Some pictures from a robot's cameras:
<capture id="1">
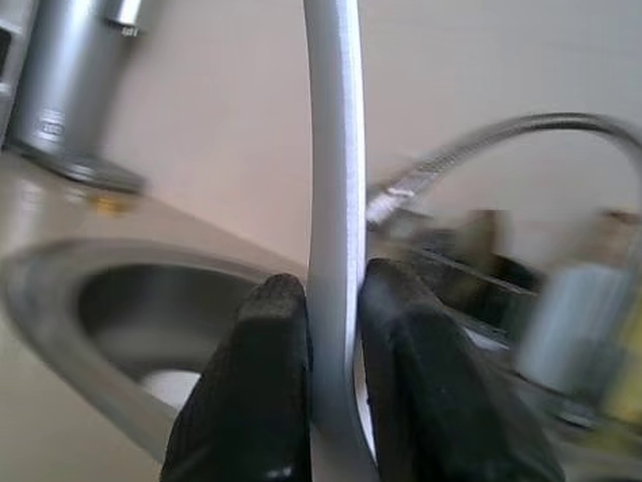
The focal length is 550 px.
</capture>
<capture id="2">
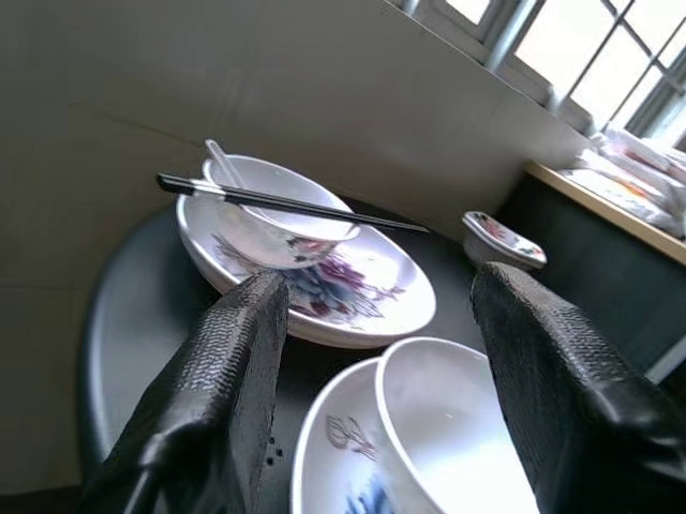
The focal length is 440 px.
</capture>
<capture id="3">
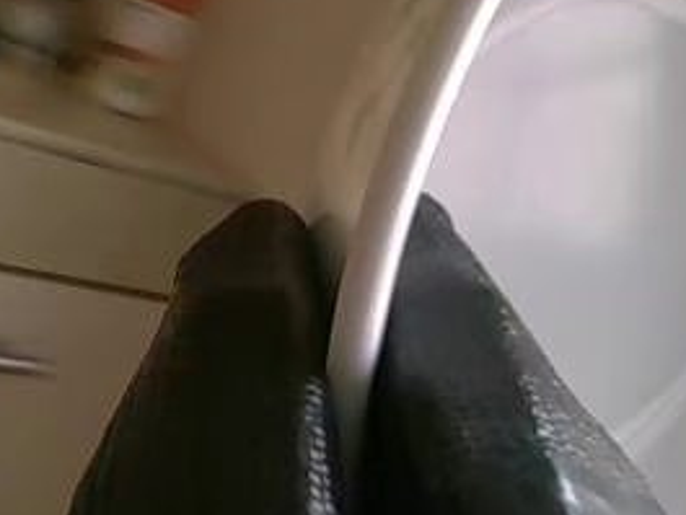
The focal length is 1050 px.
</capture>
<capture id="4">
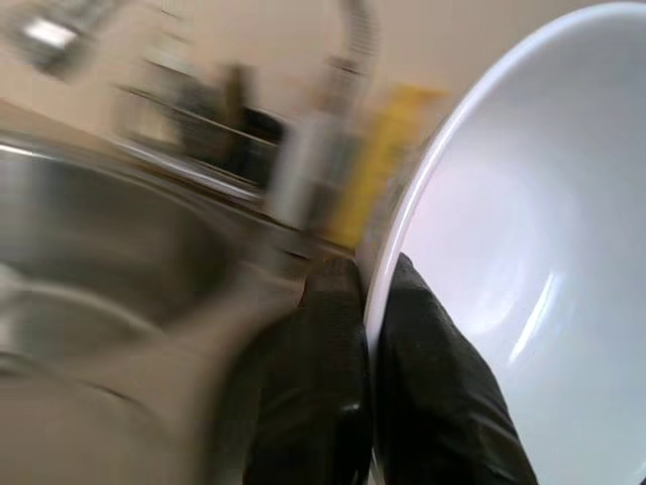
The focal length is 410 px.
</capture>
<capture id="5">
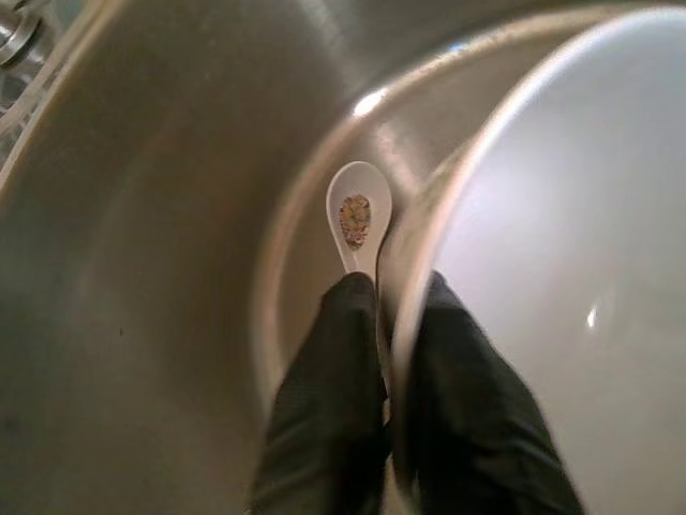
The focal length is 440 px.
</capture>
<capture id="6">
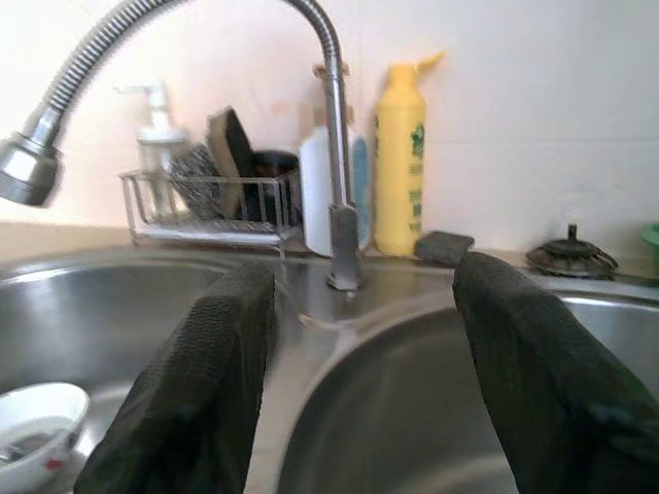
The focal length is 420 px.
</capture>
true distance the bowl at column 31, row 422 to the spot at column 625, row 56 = 25.7 inches.
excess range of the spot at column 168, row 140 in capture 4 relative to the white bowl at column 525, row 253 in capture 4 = 13.3 inches.
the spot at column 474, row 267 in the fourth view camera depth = 5.3 inches.
